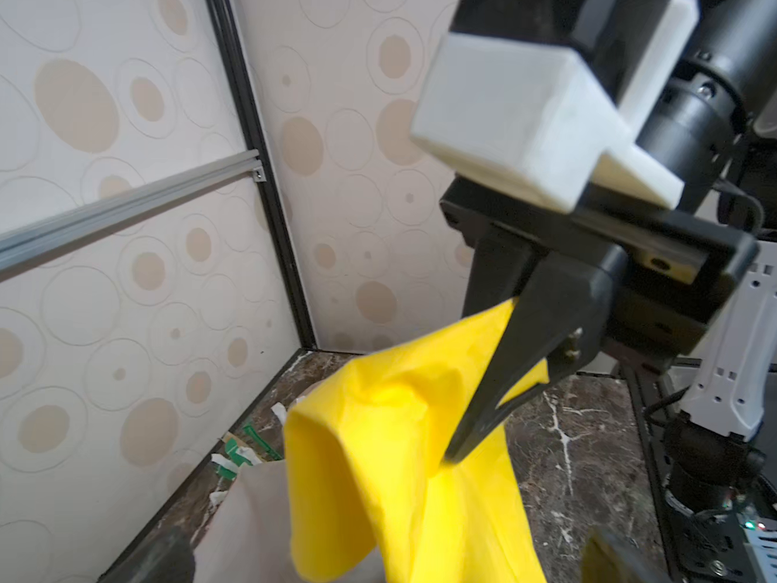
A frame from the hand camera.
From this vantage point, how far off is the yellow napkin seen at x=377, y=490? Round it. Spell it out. four inches
